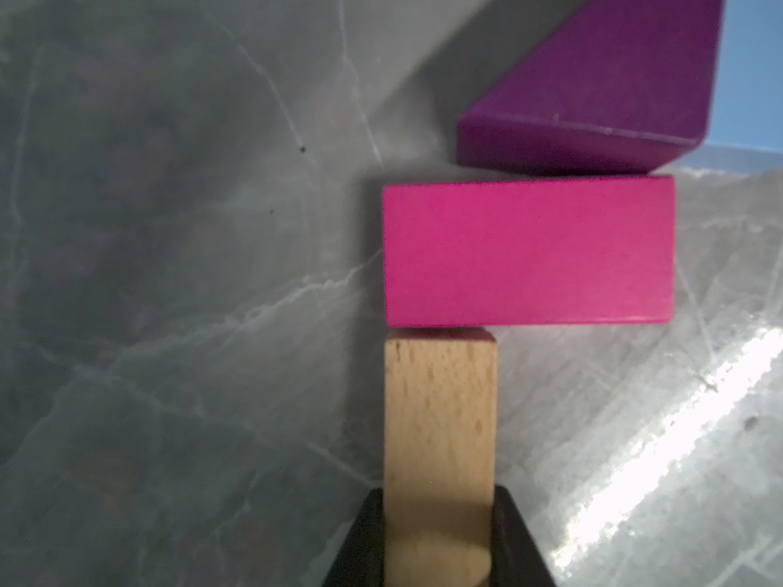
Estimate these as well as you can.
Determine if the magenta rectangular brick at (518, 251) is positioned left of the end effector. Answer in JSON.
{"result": false}
